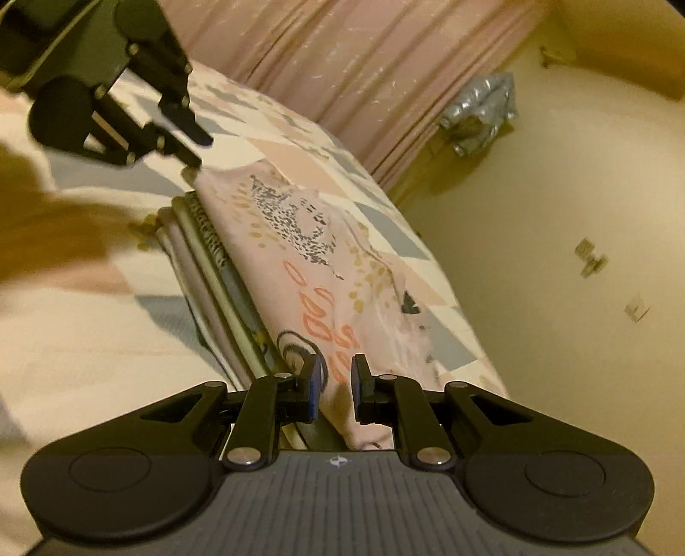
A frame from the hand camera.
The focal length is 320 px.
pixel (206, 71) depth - 96.6 centimeters
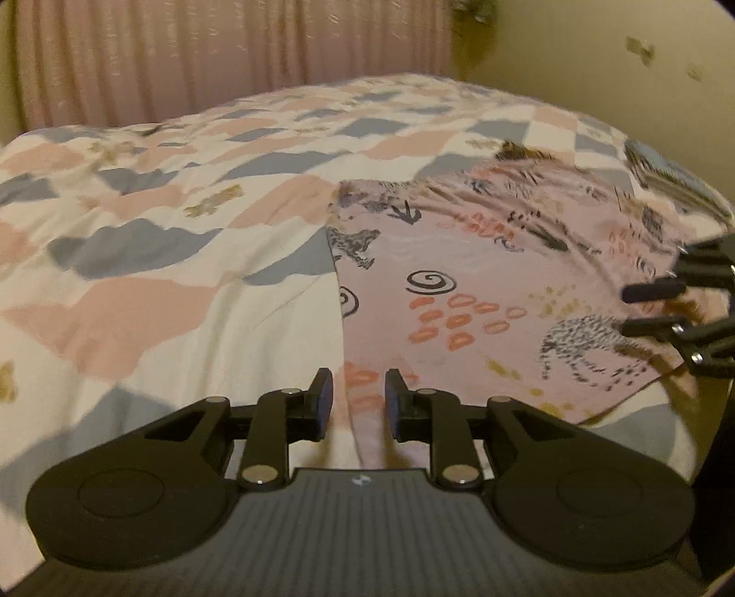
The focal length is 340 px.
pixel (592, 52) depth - 126.4 centimeters
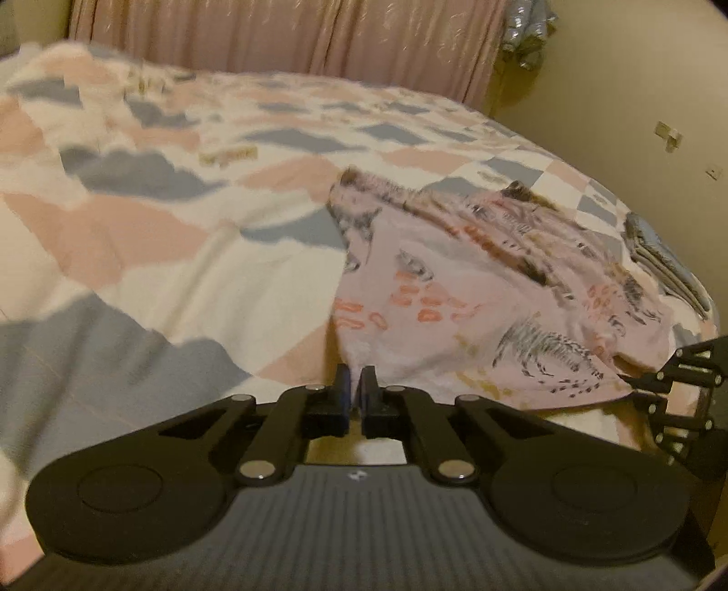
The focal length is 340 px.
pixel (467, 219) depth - 39.6 centimeters
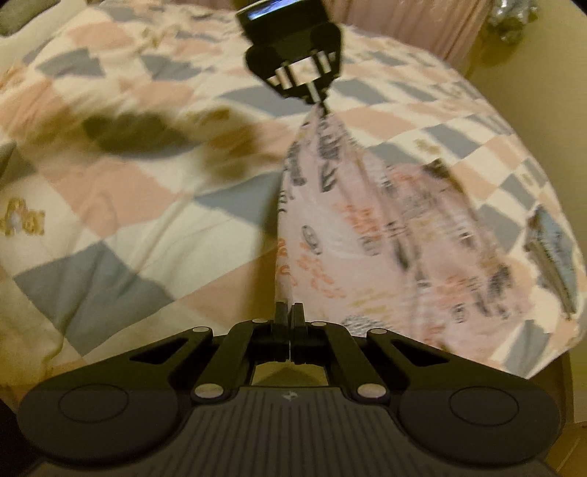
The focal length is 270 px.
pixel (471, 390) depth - 5.1 centimeters
